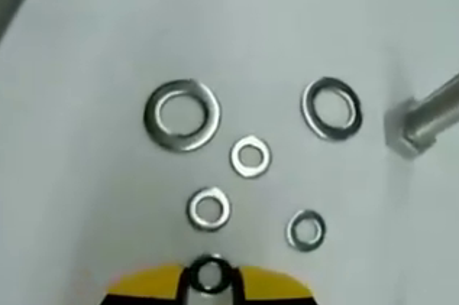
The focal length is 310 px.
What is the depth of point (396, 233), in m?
0.127
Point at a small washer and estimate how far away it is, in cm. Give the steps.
Pixel: (249, 142)
Edge pixels: (250, 135), (250, 177)
Size in pixels = 177 − 135 = 42 px
Real size ≈ 1.9 cm
Depth = focal length × real size ÷ size in pixels = 310 × 1.9 ÷ 42 = 14.0 cm
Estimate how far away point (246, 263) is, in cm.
12.3
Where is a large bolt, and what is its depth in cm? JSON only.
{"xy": [416, 123], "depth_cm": 12.5}
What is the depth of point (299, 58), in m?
0.157
